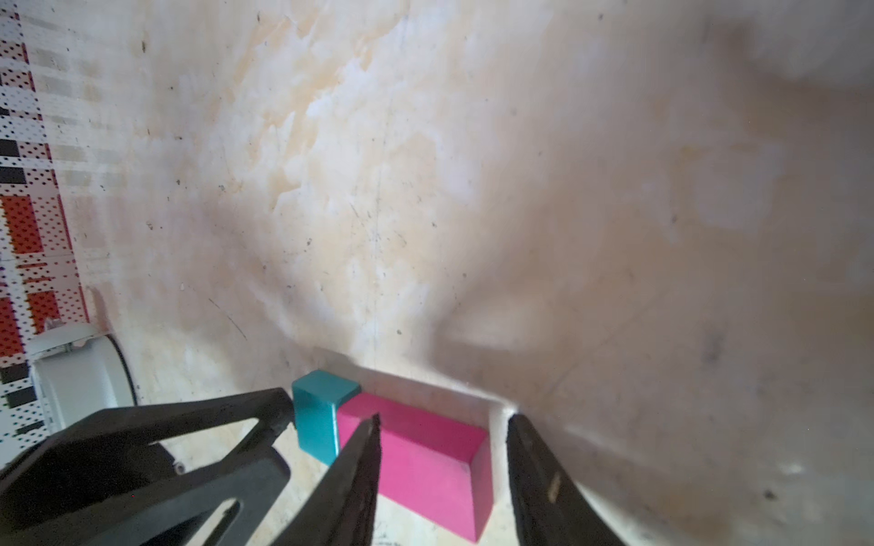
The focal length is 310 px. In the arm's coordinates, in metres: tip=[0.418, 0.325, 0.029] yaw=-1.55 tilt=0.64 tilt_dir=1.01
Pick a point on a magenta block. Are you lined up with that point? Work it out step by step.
Magenta block: at (425, 463)
Where the gripper would land, going straight down: (451, 431)
Error right in the picture: about -0.006 m
Error up in the picture: about -0.010 m
Picture right, in the arm's axes = (cos(yaw), sin(yaw)) = (cos(-1.55), sin(-1.55)) = (0.021, -1.000)
Picture up, in the arm's axes = (-sin(yaw), cos(yaw)) = (1.000, 0.021)
Move = error right * picture right + error up * picture up = -0.006 * (0.021, -1.000) + (-0.010) * (1.000, 0.021) = (-0.010, 0.006) m
Goal = tip + move = (0.418, 0.325) + (-0.010, 0.006) = (0.408, 0.331) m
Distance to move = sqrt((-0.010)^2 + 0.006^2) = 0.012 m
Lined up (within 0.02 m)? 0.012 < 0.02, so yes
